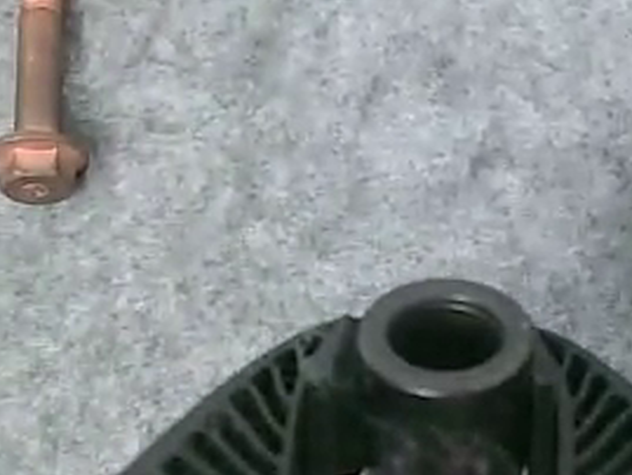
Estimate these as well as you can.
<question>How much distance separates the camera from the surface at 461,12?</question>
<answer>approximately 0.239 m</answer>
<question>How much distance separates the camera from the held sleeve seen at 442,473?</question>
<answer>approximately 0.119 m</answer>
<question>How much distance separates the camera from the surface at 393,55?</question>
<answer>approximately 0.240 m</answer>
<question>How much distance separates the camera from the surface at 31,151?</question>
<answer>approximately 0.241 m</answer>
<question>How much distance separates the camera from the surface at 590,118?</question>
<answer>approximately 0.222 m</answer>
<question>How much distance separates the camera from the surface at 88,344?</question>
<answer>approximately 0.241 m</answer>
